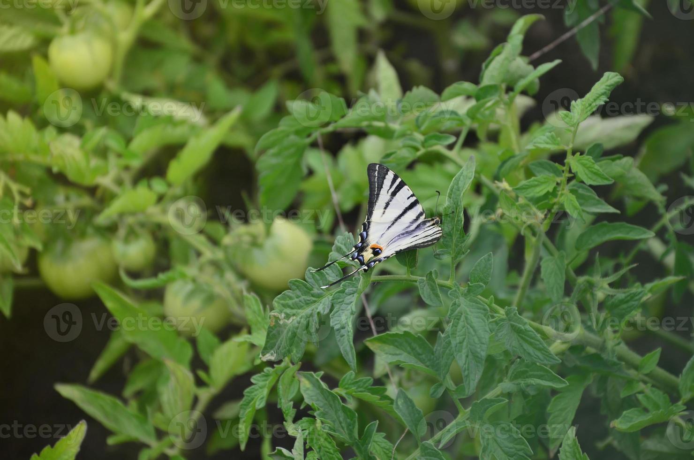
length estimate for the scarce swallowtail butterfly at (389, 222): 6 cm
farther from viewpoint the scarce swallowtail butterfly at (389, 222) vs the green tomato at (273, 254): the green tomato
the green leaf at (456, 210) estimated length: 5 cm
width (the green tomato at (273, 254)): 5 cm
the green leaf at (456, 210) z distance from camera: 43 cm
